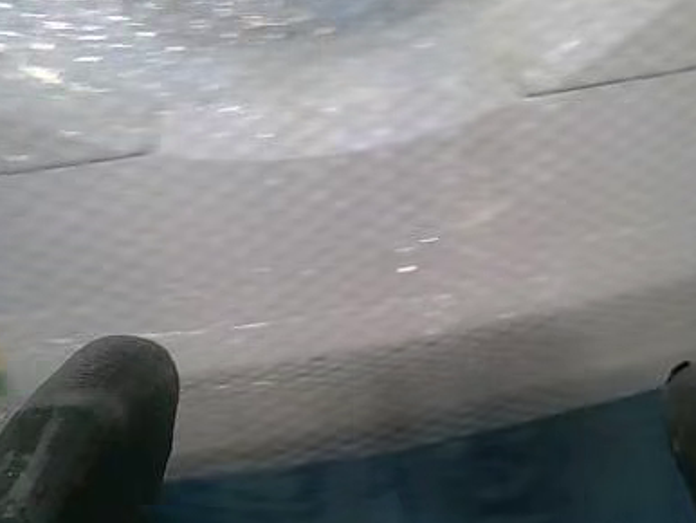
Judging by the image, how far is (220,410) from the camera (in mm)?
338

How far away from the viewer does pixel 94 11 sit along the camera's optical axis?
0.259 meters

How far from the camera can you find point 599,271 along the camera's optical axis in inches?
13.60

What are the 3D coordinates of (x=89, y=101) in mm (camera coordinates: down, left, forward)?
(-57, 94, 269)

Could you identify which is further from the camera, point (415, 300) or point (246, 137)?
point (415, 300)

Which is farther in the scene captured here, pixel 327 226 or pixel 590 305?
pixel 590 305

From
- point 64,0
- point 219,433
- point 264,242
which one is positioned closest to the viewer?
point 64,0

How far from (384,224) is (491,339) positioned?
0.288 ft

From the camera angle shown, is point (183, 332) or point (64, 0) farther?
point (183, 332)

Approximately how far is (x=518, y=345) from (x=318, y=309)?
0.106m

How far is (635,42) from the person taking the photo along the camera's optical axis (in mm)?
294

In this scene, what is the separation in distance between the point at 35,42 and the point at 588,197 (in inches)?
9.05

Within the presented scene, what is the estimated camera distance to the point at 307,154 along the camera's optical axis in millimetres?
286

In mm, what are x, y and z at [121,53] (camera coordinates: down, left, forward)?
(-74, 80, 264)

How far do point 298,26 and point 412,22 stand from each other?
0.141ft

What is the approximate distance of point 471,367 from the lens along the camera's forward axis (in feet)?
1.167

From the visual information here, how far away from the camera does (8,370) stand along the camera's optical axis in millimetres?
316

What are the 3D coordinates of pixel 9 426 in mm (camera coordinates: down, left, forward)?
(17, 34, 73)

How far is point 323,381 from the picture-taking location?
0.339 m

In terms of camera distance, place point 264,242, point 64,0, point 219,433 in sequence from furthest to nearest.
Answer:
point 219,433
point 264,242
point 64,0

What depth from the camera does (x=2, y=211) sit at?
0.282m

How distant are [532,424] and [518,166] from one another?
159 millimetres

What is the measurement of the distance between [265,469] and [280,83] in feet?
0.643
